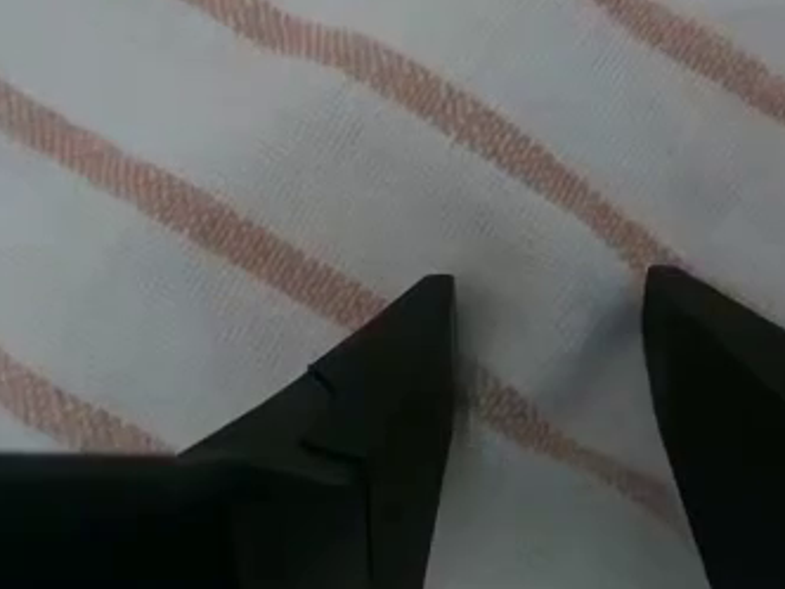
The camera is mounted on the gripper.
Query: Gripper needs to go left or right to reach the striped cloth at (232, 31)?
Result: left
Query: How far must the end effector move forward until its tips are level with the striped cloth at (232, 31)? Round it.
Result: 1 in
